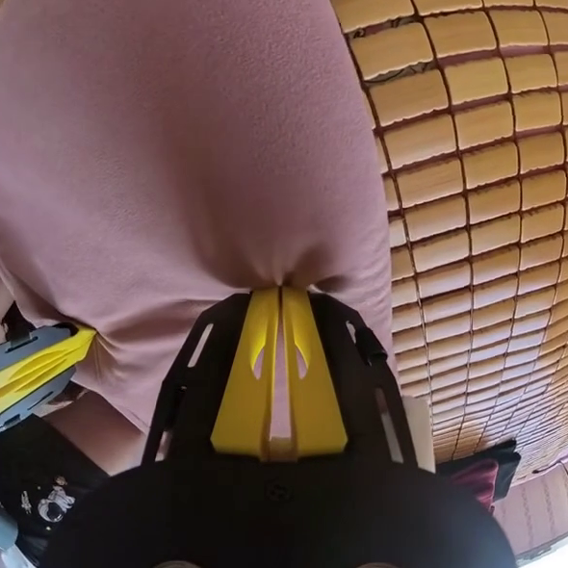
(1) How much larger is the depth of the spot at pixel (519, 238) than that of the spot at pixel (334, 105), in metres? A rough figure will do. Leave out the unit.
Solution: 0.06
(2) Give me the range from the camera to the spot at pixel (507, 308). (Unit: metres) A rough figure will do. Leave out the unit.
Solution: 0.18
(3) Q: distance between the spot at pixel (334, 105) and the spot at pixel (212, 381), in metres? A rough figure will do. Leave out the unit.
Solution: 0.10
(4) Which of the spot at pixel (438, 298) or the spot at pixel (427, 154) is the shorter distance from the camera?
Solution: spot at pixel (427, 154)
